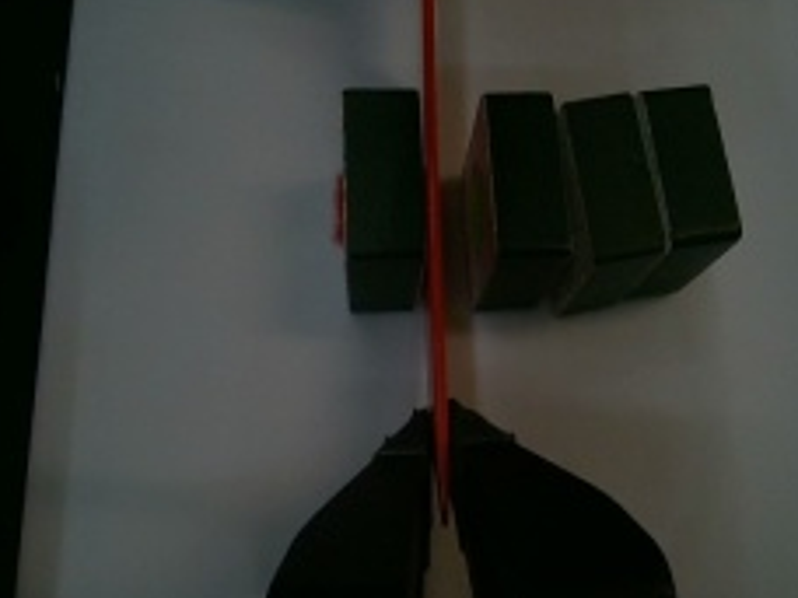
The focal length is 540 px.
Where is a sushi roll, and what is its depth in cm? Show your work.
Position in the image: (610, 194)
Edge pixels: (572, 203), (663, 207)
Size in pixels = √((663 - 572)² + (207 - 203)²) = 91 px
Physical size ≈ 2.3 cm
Depth = focal length × physical size / size in pixels = 540 × 2.3 / 91 = 13.6 cm
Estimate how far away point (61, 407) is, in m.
0.150
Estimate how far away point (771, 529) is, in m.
0.161
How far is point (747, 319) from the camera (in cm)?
17.4
